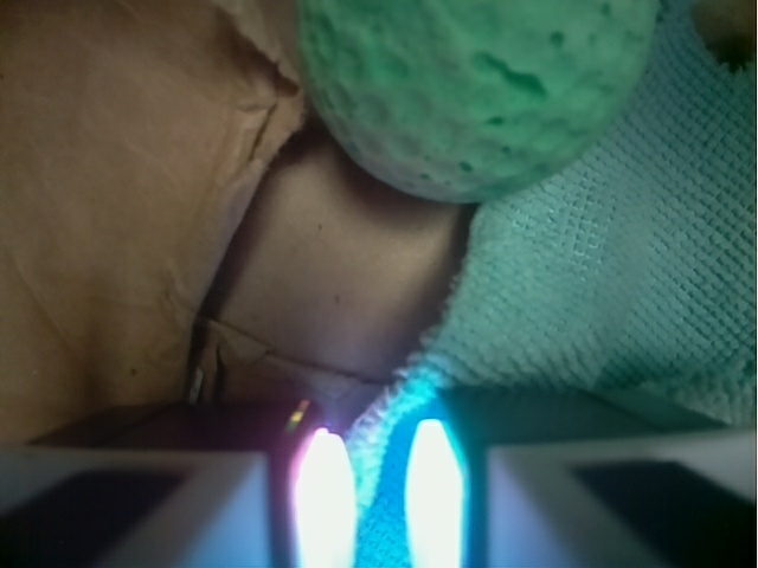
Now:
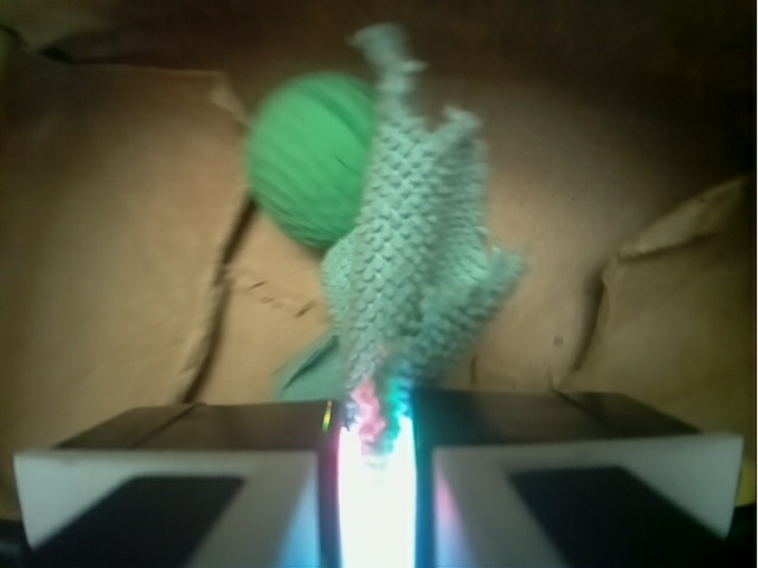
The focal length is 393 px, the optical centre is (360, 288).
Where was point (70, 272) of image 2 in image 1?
out of view
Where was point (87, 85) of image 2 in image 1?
out of view
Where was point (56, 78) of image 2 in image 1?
out of view
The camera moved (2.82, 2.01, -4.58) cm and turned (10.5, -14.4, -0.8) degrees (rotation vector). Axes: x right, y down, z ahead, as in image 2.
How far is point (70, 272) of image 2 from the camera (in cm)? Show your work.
In image 1: out of view, so can't triangulate
Depth by eye: about 12.5 cm
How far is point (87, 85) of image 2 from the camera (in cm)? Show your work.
In image 1: out of view, so can't triangulate
Depth by eye: about 12.8 cm
